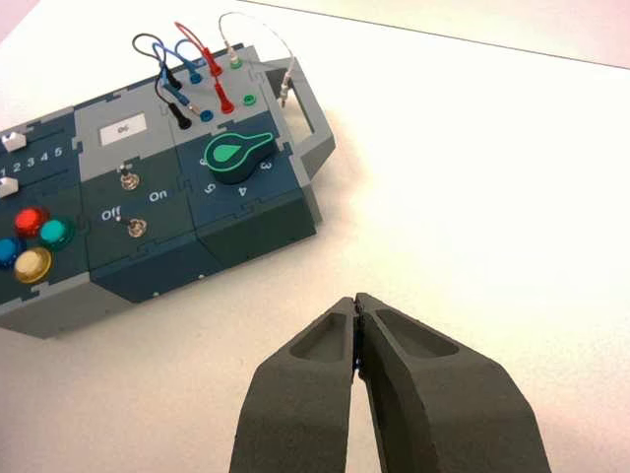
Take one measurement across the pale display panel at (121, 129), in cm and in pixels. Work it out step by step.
Physical size ~ 5.0 cm
Opposite edges: (100, 138), (146, 120)
Size in pixels = sqrt((146 - 100)**2 + (138 - 120)**2) = 49 px
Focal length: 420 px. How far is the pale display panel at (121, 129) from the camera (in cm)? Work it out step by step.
Depth = focal length * physical size / size in pixels = 420 * 5.0 / 49 = 42.9 cm
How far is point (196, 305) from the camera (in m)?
0.420
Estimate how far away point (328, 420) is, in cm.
7.0
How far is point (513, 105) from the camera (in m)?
0.470
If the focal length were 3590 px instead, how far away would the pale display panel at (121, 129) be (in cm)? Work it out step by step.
Depth = focal length * physical size / size in pixels = 3590 * 5.0 / 49 = 366.3 cm
